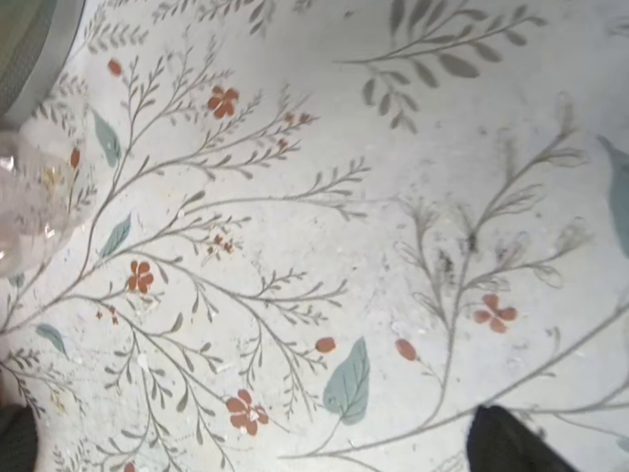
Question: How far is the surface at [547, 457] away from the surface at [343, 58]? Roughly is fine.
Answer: 13cm

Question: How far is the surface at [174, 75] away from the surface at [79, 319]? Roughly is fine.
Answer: 13cm

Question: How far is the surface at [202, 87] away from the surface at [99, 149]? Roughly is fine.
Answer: 7cm

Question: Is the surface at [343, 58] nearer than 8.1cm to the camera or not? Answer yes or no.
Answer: no

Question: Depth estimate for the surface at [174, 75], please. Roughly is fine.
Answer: 20cm

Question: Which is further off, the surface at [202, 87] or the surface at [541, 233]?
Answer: the surface at [202, 87]

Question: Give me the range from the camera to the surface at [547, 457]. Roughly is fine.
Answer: 9cm

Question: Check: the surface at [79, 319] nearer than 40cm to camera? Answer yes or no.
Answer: yes

